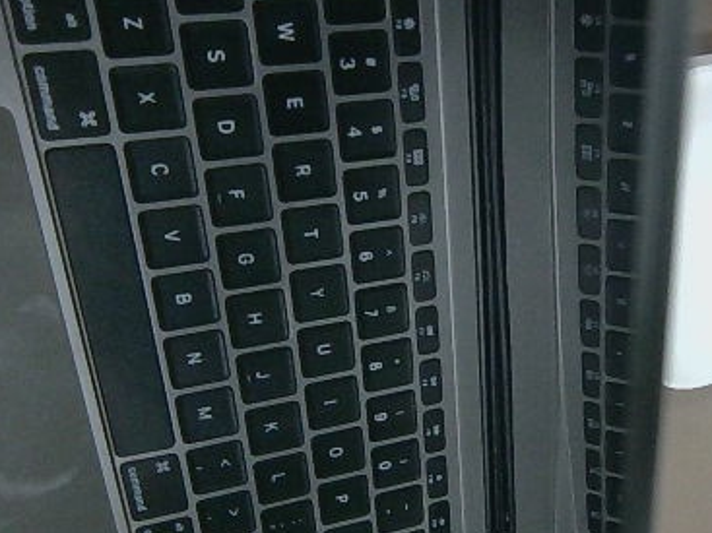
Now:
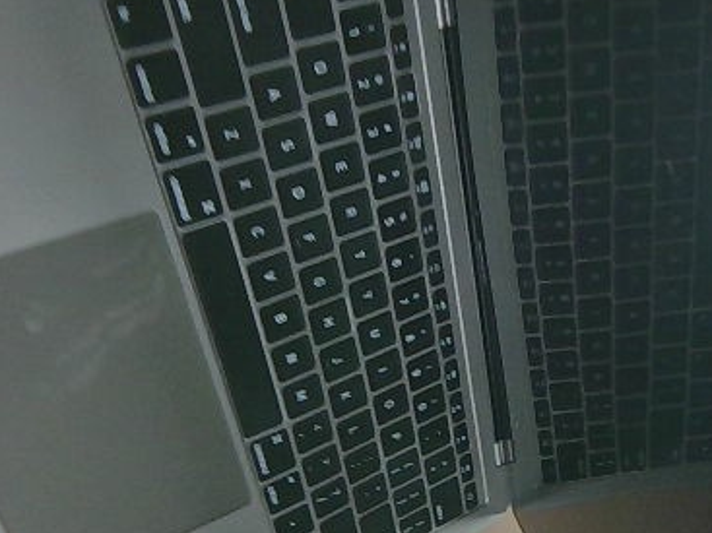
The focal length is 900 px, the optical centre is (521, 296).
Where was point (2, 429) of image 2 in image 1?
out of view
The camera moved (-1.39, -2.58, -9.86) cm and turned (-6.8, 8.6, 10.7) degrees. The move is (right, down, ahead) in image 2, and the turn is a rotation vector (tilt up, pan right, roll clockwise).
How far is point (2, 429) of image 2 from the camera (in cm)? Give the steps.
Same point in image 1: out of view, so can't triangulate
Depth by eye ≈ 31.6 cm
